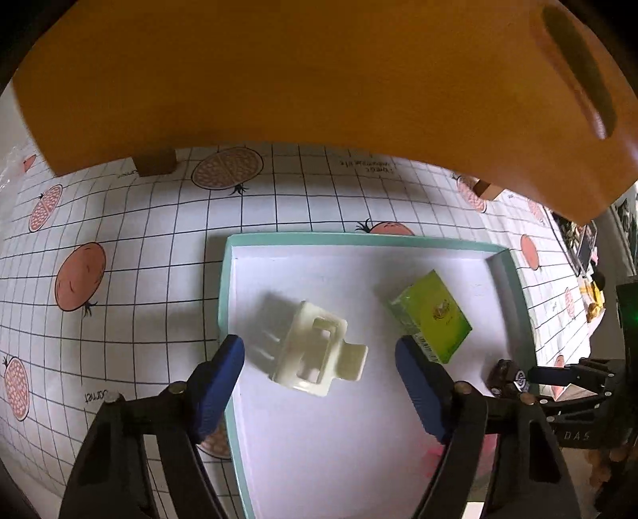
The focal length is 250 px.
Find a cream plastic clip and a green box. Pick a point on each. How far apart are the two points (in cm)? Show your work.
Cream plastic clip: pixel (314, 351), depth ≈ 15.3 cm
Green box: pixel (432, 319), depth ≈ 17.6 cm
Gap in the image plane ≈ 9.3 cm
Depth gap = 17.6 − 15.3 = 2.3 cm
Distance = √(gap in the image plane² + depth gap²) = √(9.3² + 2.3²) = 9.6 cm
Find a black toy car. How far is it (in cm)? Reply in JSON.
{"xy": [509, 377], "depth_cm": 17.4}
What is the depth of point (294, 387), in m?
0.132
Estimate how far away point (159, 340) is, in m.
0.151
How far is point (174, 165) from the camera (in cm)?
20.8
